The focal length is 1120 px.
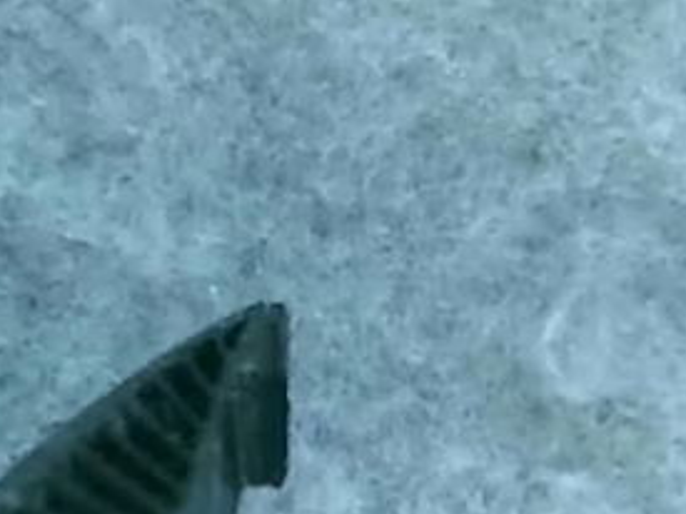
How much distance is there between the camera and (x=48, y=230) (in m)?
0.140

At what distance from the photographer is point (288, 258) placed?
14.0 centimetres

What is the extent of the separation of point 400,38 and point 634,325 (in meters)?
0.047

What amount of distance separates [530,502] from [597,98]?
2.00 inches

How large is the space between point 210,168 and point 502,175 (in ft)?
0.121

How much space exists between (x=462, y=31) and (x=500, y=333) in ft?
0.127

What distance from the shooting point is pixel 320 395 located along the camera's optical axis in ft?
0.458

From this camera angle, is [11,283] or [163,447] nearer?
[163,447]

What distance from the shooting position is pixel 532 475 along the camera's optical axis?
140mm

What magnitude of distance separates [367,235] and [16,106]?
1.84 inches

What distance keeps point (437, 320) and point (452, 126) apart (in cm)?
2.5

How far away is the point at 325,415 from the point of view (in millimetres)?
139

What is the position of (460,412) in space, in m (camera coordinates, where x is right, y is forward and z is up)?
(0.014, 0.140, -0.019)

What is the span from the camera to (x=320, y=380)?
0.140m

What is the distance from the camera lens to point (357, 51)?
0.465ft

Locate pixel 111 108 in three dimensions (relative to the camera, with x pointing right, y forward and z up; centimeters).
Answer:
(-2.9, 14.1, 1.9)

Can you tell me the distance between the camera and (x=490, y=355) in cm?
14.1

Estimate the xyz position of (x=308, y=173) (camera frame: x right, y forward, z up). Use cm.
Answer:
(-0.4, 14.1, 1.0)

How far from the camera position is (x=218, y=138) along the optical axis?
0.141 metres

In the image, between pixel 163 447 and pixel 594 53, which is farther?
pixel 594 53

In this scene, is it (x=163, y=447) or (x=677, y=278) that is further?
(x=677, y=278)
